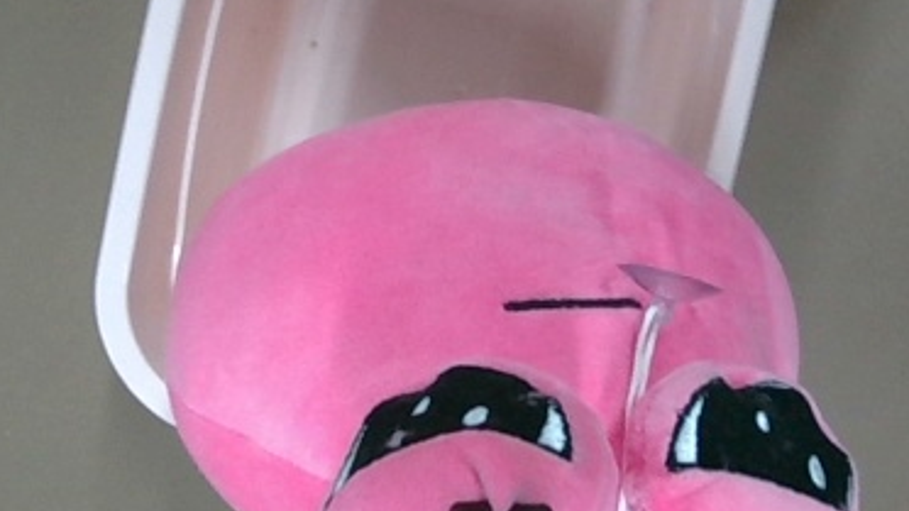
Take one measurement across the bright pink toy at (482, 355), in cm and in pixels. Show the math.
True size ≈ 14.0 cm
Opposite edges: (172, 321), (801, 390)
Size in the image = √((801 − 172)² + (390 − 321)²) = 633 px
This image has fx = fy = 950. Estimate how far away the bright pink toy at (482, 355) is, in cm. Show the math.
Depth = focal length × true size / size in the image = 950 × 14.0 / 633 = 21.0 cm
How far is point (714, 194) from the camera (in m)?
0.223
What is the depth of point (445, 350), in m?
0.197
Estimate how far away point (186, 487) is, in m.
0.505
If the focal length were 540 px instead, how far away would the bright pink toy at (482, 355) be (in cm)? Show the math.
Depth = focal length × true size / size in the image = 540 × 14.0 / 633 = 11.9 cm
